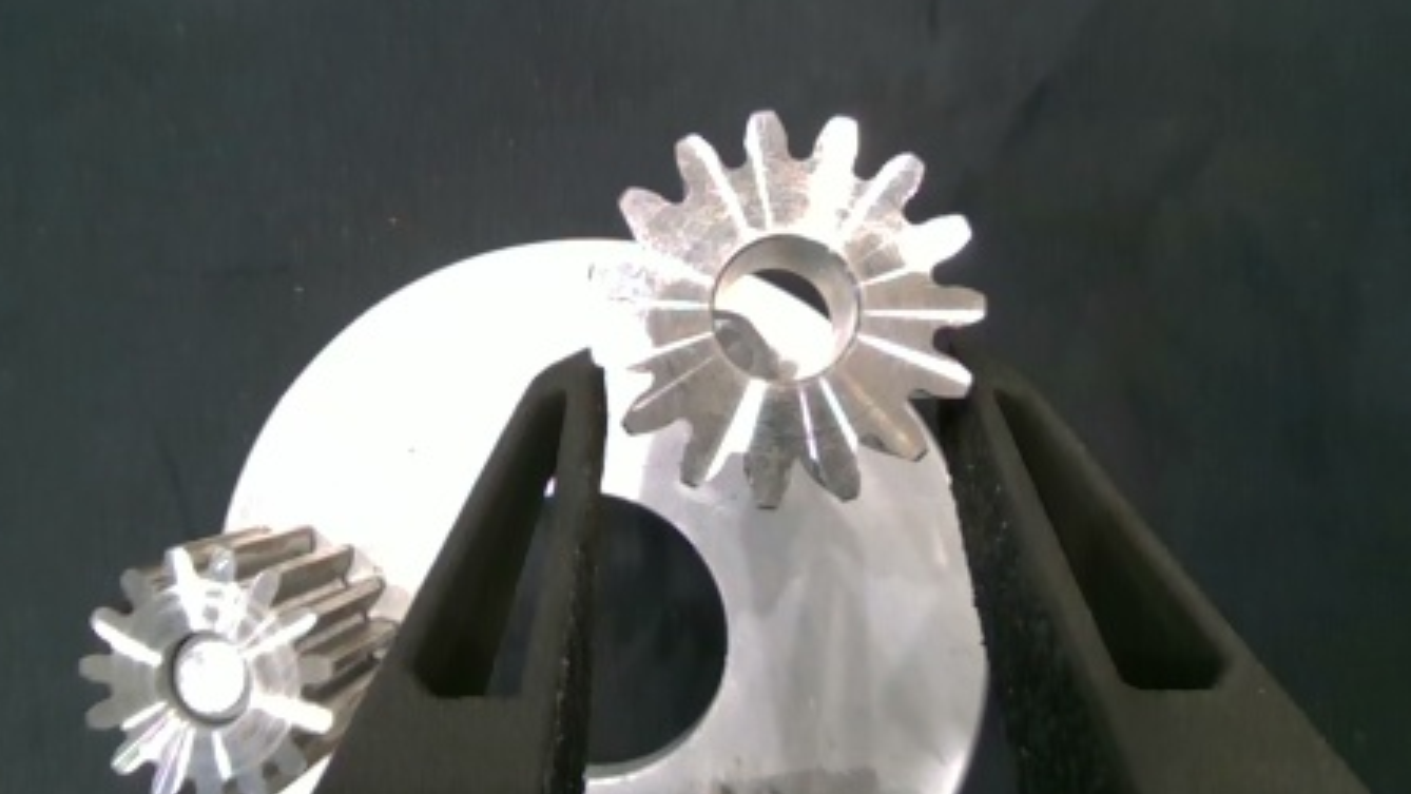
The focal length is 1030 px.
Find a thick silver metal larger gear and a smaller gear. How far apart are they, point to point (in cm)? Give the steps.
Thick silver metal larger gear: pixel (776, 406), depth ≈ 10.5 cm
Smaller gear: pixel (251, 637), depth ≈ 16.2 cm
Offset in the image plane ≈ 8.5 cm
Depth offset = 16.2 - 10.5 = 5.7 cm
Straight-line distance = √(offset in the image plane² + depth offset²) = √(8.5² + 5.7²) = 10.2 cm
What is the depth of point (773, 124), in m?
0.108
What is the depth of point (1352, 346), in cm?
16.8
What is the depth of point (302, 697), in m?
0.164
